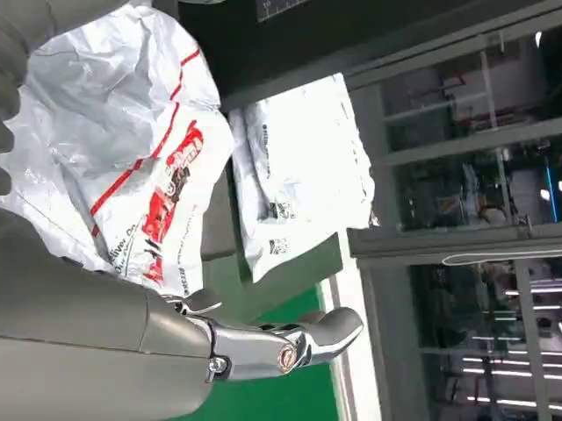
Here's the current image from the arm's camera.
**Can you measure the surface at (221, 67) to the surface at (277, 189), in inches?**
A string stretched from the surface at (221, 67) to the surface at (277, 189) would measure 6.3 in.

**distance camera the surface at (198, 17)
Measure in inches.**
Measured from the camera, the surface at (198, 17) is 14.5 in away.

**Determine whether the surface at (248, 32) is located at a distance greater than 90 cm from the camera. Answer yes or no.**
No.

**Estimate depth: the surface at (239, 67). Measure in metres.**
The distance from the camera to the surface at (239, 67) is 0.347 m.

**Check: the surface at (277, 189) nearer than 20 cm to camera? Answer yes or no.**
No.

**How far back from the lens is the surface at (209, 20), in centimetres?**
The z-distance from the camera to the surface at (209, 20) is 36.3 cm.

